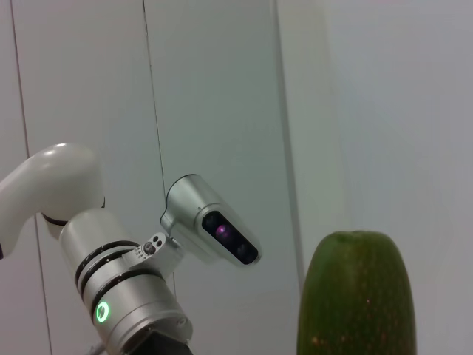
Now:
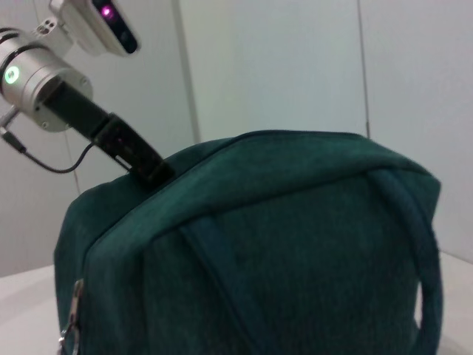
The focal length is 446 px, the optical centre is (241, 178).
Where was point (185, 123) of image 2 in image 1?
[292, 268]
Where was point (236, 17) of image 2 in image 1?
[355, 186]
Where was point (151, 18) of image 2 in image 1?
[265, 164]
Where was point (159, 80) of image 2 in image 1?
[269, 223]
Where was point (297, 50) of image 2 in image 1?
[430, 244]
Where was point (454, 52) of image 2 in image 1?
out of view
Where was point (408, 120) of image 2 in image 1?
out of view
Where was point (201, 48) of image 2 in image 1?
[314, 202]
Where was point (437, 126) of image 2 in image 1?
out of view
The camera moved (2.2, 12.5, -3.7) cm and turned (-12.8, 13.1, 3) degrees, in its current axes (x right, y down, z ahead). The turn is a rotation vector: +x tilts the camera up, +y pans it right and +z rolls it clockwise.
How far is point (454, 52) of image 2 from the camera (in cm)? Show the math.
In image 1: out of view, so can't triangulate
Estimated depth ≈ 40.3 cm
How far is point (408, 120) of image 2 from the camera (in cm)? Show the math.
In image 1: out of view, so can't triangulate
Estimated depth ≈ 47.1 cm
